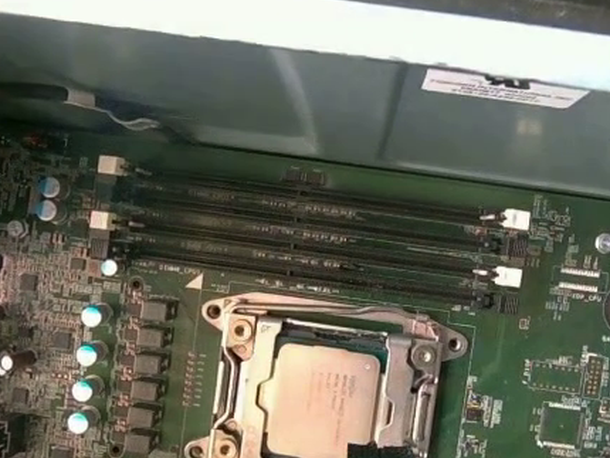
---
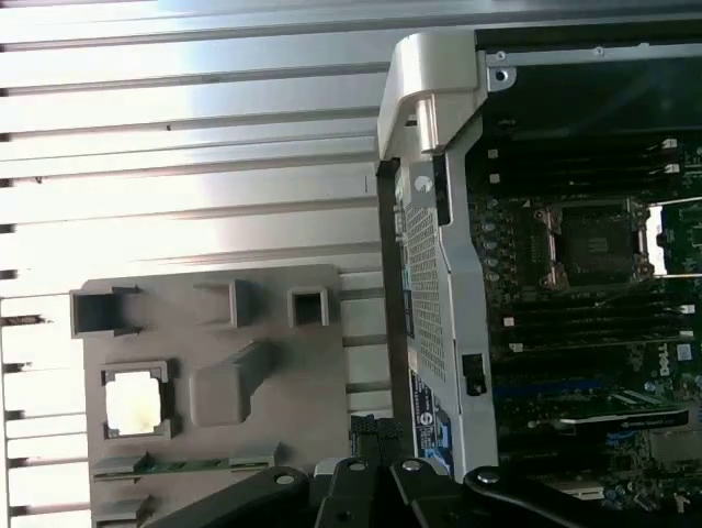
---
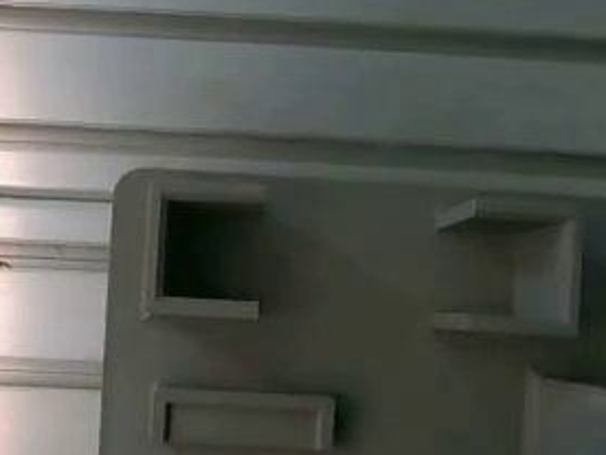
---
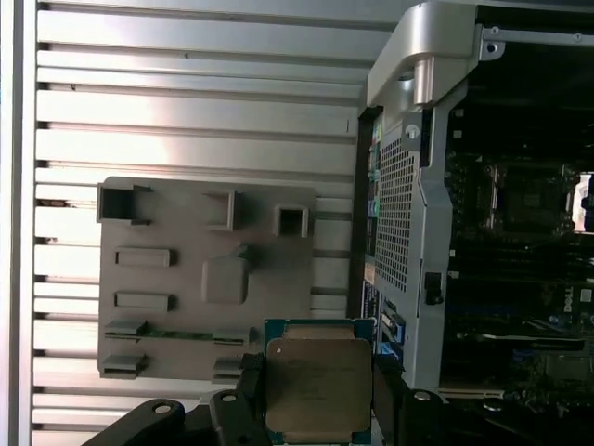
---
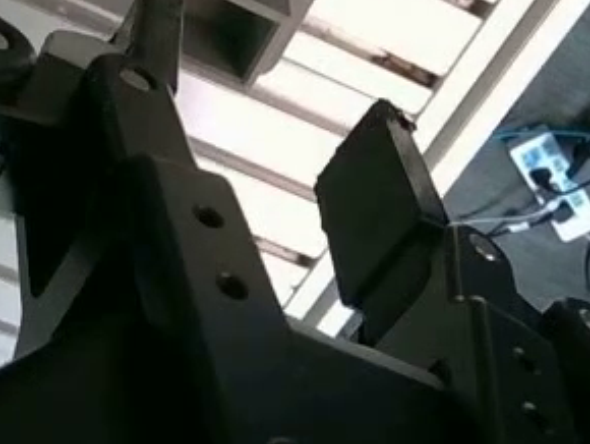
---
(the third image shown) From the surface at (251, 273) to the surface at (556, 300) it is 0.094 m.
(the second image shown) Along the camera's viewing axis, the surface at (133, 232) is 0.370 m out.
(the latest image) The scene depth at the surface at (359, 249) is 0.137 m.
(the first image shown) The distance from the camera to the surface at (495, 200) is 0.215 m.
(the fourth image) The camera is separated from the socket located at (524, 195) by 0.370 m.
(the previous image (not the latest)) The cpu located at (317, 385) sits 0.143 m from the camera.
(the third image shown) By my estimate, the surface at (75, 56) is 0.290 m from the camera.
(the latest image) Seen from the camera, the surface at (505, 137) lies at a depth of 1.364 m.
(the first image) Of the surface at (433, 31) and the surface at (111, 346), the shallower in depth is the surface at (433, 31).
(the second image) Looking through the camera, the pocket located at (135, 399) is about 0.344 m away.
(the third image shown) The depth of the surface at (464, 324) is 0.257 m.
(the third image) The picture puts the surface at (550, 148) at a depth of 0.308 m.
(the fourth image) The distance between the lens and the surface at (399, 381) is 0.123 m.
